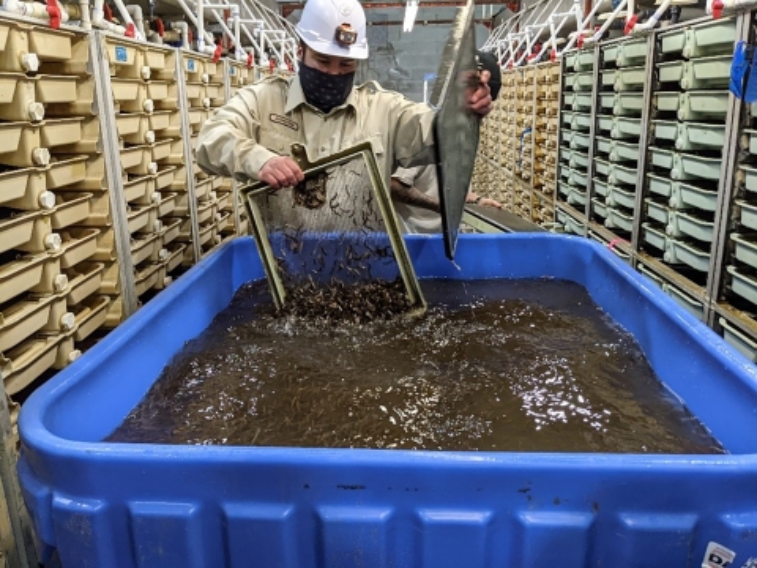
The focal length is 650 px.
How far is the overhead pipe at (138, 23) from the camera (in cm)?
409.0
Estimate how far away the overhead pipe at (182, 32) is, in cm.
482.0
